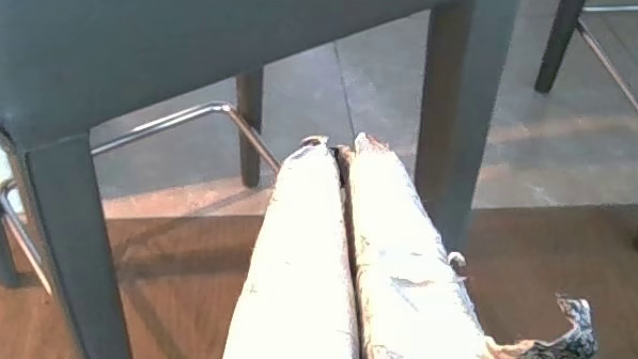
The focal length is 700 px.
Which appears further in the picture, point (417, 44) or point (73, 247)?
point (417, 44)

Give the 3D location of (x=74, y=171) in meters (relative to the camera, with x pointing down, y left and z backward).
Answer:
(-0.004, 0.130, -0.365)

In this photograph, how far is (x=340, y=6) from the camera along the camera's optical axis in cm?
40.9

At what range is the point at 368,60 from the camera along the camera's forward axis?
1392 mm

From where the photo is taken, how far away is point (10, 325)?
0.877 m

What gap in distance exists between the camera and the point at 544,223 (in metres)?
1.079

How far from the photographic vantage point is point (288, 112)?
125.1cm

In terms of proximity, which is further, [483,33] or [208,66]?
[483,33]

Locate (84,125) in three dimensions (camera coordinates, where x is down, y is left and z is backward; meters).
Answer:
(-0.028, 0.120, -0.353)

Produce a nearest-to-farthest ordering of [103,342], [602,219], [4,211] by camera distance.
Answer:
[103,342]
[4,211]
[602,219]

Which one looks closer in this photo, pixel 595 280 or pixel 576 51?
pixel 595 280

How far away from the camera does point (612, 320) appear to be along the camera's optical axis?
95.4 centimetres

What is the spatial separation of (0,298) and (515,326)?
69.0cm

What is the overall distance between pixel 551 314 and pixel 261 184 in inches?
18.46

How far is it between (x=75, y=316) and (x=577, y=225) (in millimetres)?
858

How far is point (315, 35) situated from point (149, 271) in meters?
0.635

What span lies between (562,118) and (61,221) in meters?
1.085

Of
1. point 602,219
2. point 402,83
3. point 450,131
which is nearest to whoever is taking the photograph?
point 450,131

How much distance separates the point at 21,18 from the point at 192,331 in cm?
65.3

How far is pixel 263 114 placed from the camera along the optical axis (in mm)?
1239

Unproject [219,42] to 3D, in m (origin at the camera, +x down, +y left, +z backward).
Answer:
(-0.073, 0.053, -0.371)

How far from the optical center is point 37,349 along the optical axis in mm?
853

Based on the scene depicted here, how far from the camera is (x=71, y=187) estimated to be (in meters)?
0.369
